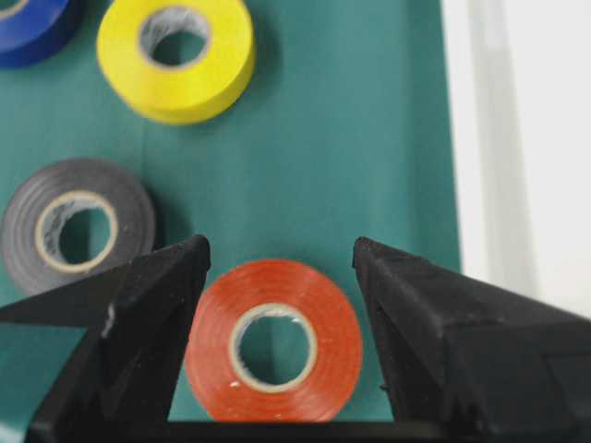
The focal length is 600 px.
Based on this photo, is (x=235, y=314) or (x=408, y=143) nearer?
(x=235, y=314)

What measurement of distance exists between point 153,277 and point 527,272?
0.669 feet

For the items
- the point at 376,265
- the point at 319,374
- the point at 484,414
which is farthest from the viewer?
the point at 319,374

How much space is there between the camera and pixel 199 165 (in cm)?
29.1

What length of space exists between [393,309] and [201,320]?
0.149 metres

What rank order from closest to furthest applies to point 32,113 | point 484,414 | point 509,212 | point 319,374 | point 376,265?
point 484,414 → point 376,265 → point 319,374 → point 509,212 → point 32,113

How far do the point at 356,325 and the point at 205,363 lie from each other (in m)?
0.065

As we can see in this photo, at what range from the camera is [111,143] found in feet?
0.971

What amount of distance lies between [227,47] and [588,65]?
0.175 meters

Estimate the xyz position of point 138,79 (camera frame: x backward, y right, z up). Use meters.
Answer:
(-0.282, -0.072, 0.071)

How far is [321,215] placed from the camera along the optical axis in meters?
0.282

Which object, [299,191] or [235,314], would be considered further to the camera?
[299,191]

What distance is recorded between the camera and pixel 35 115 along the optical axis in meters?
0.301

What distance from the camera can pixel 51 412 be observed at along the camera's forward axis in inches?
3.02

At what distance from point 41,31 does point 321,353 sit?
20.6cm

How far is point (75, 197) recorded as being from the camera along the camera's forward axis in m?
0.269

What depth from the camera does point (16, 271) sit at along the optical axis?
0.859 feet

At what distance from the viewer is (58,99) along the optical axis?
30.3cm

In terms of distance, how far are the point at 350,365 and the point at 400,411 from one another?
128 mm

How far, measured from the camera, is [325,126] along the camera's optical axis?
0.293 m

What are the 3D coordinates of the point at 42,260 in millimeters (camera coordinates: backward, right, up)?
(-263, -109, -13)

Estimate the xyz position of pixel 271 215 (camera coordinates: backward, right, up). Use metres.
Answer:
(-0.283, -0.010, 0.007)

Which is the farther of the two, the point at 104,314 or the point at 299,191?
the point at 299,191
